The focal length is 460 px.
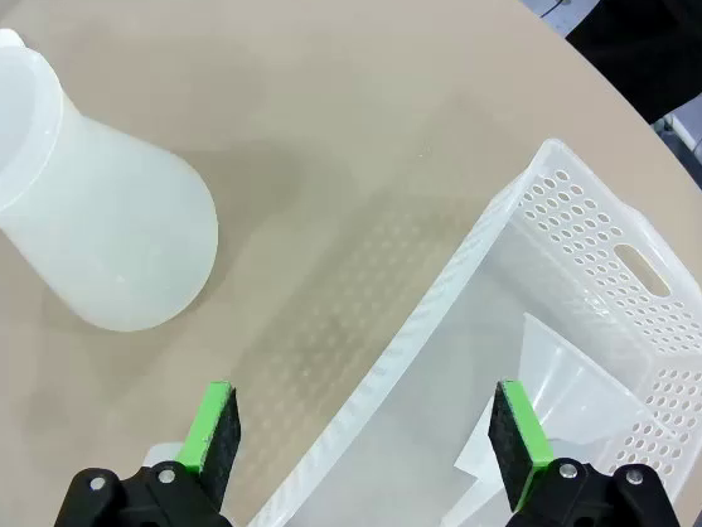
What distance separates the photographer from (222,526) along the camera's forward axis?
3.04 inches

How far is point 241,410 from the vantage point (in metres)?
0.249

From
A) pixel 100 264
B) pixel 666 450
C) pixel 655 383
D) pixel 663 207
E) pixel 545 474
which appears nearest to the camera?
pixel 545 474

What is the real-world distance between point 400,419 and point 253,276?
121mm

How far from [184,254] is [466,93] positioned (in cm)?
21.6

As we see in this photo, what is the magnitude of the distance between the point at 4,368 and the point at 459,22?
15.73 inches

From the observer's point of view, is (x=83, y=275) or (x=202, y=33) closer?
(x=83, y=275)

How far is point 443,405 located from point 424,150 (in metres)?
0.162

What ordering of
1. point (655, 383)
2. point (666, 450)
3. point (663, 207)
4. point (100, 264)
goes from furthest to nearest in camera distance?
point (663, 207) > point (655, 383) > point (666, 450) > point (100, 264)

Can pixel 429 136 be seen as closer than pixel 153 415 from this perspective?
No

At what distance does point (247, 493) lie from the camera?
24.3cm

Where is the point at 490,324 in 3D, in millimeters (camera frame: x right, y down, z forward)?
(89, 39, 281)

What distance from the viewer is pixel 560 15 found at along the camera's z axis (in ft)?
4.355

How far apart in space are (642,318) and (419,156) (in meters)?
0.197

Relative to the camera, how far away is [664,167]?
329mm

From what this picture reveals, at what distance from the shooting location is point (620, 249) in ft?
1.006

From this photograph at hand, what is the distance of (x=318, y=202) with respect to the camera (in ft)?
0.892

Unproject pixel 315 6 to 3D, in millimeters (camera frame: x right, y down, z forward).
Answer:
(-25, -181, 288)

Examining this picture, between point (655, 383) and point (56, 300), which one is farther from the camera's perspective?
point (655, 383)

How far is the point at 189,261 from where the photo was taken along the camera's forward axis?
22.5 centimetres

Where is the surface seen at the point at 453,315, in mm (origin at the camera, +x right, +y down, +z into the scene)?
(63, 32, 278)

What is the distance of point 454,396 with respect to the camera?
0.271 meters

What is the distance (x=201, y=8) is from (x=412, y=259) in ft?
0.742
